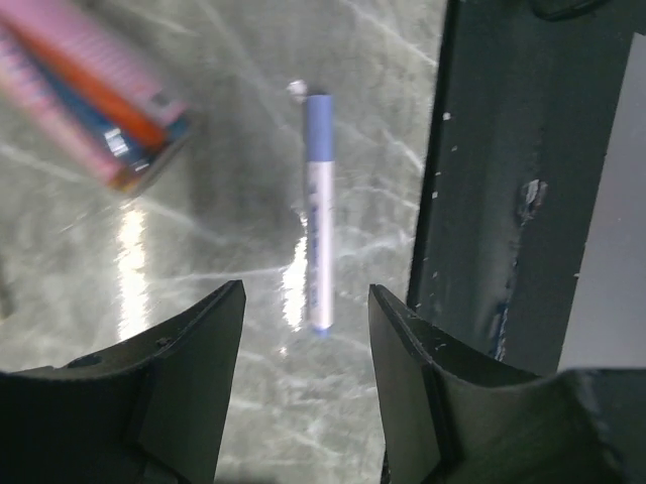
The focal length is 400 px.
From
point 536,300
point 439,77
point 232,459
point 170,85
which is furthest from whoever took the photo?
point 536,300

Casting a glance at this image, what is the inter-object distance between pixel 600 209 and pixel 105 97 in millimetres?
283

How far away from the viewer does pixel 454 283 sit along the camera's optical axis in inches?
9.33

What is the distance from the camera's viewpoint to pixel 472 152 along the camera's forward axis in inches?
8.62

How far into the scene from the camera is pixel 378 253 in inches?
8.64

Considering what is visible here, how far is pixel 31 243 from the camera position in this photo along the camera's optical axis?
0.564 feet

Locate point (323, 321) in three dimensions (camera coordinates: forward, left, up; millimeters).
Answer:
(208, -1, -40)

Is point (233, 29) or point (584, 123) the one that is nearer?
point (233, 29)

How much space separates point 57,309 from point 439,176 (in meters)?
0.203

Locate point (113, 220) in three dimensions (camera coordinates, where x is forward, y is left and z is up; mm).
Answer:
(179, 95, 11)

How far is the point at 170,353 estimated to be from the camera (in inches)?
3.17

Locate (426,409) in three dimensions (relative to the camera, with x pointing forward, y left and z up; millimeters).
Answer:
(68, -18, -29)

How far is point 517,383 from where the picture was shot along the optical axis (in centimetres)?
6.5

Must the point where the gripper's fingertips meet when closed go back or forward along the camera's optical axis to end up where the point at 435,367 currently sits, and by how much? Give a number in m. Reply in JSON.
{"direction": "back", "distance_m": 0.077}

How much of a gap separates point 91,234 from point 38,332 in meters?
0.053

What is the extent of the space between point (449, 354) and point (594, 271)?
0.245m

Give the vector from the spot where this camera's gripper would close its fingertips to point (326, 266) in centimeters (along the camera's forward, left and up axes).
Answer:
(5.4, -0.8, 0.6)

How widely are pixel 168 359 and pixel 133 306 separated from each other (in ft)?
0.419

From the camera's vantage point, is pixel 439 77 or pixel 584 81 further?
pixel 584 81

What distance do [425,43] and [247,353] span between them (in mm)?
186

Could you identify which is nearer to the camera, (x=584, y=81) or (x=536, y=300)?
(x=584, y=81)

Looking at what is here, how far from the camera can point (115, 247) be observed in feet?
0.596

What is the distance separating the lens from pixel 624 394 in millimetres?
32

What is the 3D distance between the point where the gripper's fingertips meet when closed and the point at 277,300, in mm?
64

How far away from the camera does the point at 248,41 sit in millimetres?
177

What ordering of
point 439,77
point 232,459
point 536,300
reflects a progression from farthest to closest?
point 536,300 → point 232,459 → point 439,77

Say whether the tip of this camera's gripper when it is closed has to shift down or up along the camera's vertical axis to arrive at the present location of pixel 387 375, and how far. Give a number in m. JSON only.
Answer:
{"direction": "down", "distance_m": 0.018}
